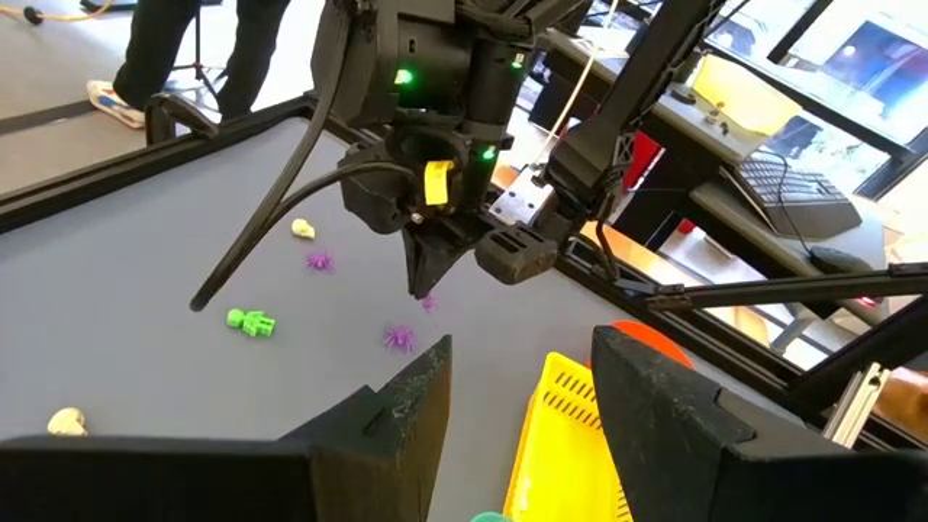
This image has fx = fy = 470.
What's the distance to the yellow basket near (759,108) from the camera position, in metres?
0.903m.
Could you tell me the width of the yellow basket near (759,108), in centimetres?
9.2cm.
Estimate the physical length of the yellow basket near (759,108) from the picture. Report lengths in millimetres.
198mm.
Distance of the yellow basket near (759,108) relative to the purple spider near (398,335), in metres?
0.873m.
